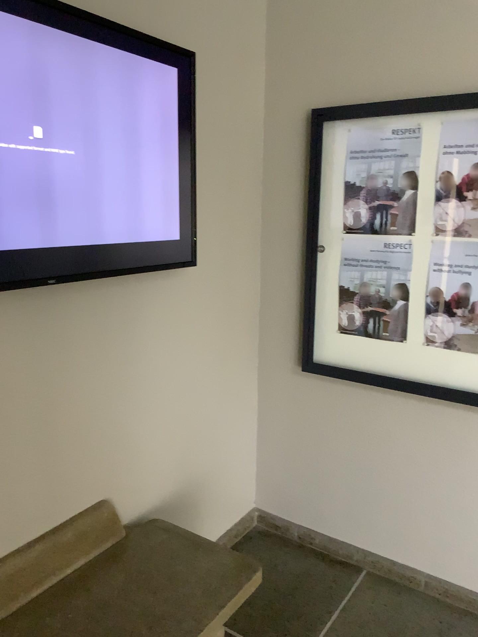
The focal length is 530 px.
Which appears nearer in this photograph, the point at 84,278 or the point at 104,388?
the point at 84,278

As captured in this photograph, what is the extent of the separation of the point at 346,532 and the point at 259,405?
0.71 metres

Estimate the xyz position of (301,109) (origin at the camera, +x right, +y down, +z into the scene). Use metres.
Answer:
(0.27, -0.86, 2.26)

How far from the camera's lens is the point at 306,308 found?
2.40 metres

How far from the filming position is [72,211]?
1485mm

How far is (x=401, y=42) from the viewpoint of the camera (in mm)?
1986

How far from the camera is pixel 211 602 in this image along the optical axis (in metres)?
1.54

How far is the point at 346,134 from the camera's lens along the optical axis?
216 centimetres

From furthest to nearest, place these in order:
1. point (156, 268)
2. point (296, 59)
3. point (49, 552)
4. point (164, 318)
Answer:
point (296, 59)
point (164, 318)
point (156, 268)
point (49, 552)

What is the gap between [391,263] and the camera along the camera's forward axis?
7.05 feet

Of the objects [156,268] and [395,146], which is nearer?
[156,268]

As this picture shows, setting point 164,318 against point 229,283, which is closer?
point 164,318

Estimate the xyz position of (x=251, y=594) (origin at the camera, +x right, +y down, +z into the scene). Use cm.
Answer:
(6, 117, 219)

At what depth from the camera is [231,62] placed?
85.0 inches

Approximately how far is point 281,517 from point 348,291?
3.96 feet

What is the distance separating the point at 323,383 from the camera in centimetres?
241

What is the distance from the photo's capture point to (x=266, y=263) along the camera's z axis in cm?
244

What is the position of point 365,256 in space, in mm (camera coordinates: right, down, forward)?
(533, -230, 2203)

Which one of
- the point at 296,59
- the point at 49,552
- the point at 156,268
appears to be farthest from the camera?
the point at 296,59

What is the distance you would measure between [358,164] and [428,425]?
1.10 meters

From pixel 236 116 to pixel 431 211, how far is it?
2.90 feet

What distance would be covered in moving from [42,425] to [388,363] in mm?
1380

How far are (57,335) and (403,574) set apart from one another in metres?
1.80
